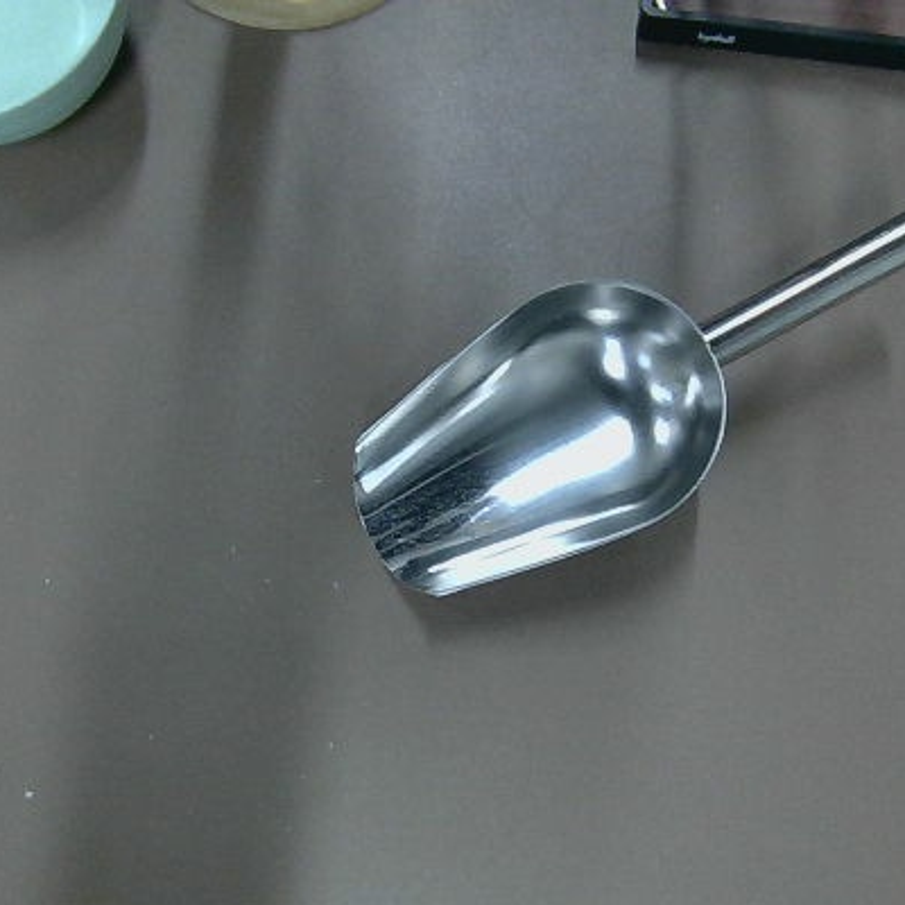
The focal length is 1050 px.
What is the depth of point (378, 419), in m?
0.428
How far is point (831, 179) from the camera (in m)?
0.445
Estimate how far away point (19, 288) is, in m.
0.433
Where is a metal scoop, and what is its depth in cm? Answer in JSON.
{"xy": [548, 467], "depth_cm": 40.1}
